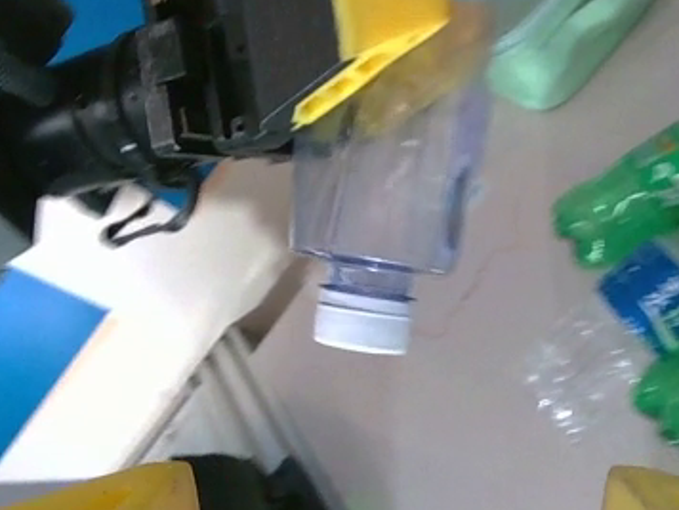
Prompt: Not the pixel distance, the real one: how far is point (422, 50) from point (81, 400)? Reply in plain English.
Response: I'd say 0.677 m.

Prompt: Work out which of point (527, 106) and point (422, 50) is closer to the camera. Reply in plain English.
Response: Point (422, 50), I think.

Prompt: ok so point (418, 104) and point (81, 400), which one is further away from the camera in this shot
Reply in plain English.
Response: Point (81, 400) is deeper.

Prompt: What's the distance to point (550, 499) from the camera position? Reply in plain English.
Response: Its depth is about 0.476 m.

